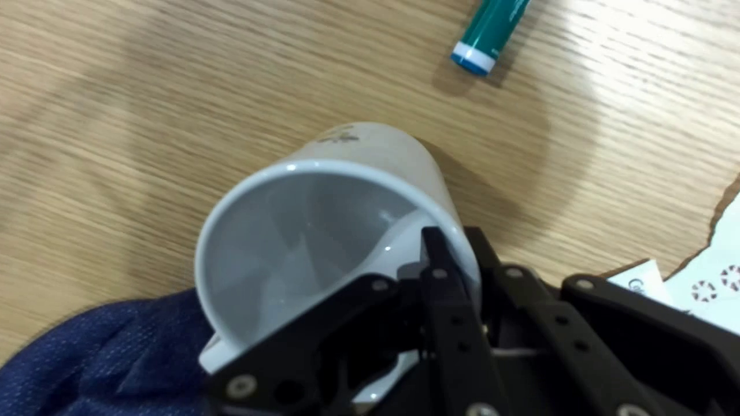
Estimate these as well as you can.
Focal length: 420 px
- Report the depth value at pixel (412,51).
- 202 millimetres.
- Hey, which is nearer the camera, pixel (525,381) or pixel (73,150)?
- Pixel (525,381).
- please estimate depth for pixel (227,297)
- 156 millimetres.
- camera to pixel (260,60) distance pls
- 211 millimetres.
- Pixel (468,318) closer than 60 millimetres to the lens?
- No.
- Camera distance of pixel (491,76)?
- 202 millimetres.
